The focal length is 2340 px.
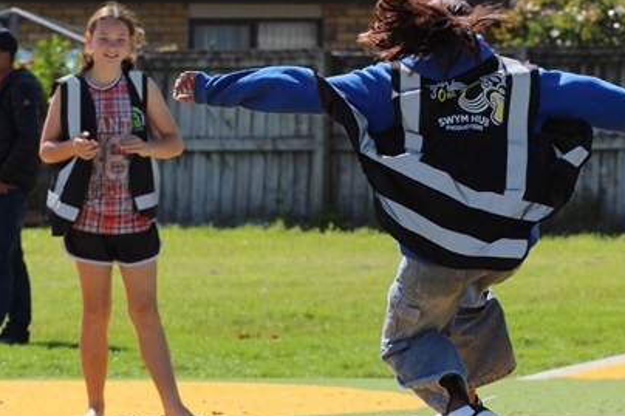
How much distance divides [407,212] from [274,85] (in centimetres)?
60

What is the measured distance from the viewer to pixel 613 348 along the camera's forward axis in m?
16.0

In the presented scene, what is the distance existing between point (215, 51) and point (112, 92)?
45.8 ft

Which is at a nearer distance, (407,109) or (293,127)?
(407,109)

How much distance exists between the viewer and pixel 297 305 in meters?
18.4

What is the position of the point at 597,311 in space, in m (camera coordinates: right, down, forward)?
(2.19, 0.80, 17.97)

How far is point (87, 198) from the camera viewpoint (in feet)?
36.2

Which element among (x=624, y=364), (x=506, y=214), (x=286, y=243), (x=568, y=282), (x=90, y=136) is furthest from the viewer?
(x=286, y=243)

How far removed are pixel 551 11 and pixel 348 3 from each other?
19.6 feet

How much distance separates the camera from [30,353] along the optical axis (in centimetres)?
1500

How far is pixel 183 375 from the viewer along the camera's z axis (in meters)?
14.4

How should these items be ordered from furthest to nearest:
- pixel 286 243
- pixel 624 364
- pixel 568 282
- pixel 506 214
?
pixel 286 243, pixel 568 282, pixel 624 364, pixel 506 214

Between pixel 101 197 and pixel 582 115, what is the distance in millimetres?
3959

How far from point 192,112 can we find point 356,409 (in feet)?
44.9

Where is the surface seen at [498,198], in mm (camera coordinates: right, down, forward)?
(593, -30, 7451)

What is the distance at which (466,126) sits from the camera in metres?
7.46

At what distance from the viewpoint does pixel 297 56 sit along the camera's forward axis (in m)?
25.0

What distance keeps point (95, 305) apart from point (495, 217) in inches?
167

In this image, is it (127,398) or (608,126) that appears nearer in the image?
(608,126)

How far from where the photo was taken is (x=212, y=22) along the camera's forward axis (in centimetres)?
3314

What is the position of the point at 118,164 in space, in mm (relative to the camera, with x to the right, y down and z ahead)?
(-909, -203, 10998)

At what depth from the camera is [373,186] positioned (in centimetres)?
765
